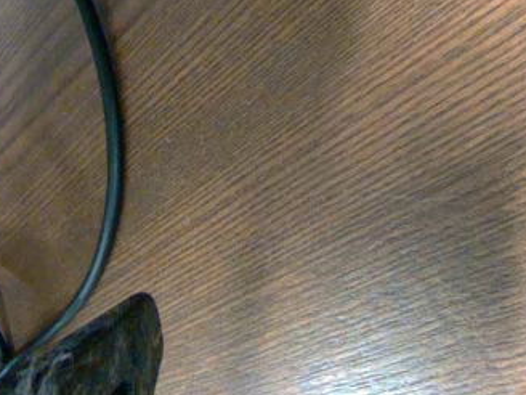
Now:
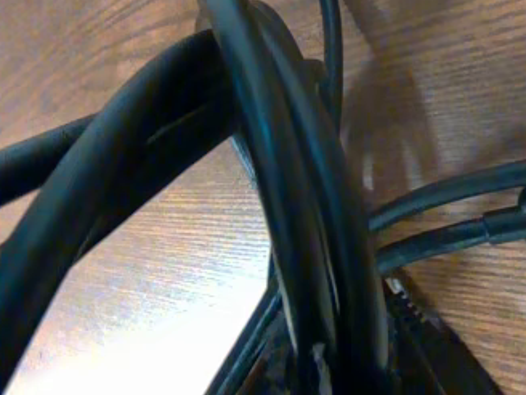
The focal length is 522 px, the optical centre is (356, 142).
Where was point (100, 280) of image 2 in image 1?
out of view
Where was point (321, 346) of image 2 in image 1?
on the gripper
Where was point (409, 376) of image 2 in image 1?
on the gripper
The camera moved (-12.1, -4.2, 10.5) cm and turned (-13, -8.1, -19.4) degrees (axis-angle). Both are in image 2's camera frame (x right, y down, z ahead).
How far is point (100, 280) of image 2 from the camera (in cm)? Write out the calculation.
Match in image 1: out of view, so can't triangulate
Estimated depth ≈ 31.4 cm
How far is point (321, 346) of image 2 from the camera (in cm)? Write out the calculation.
Match in image 1: it moves with the camera, so can't triangulate
Estimated depth ≈ 7.4 cm
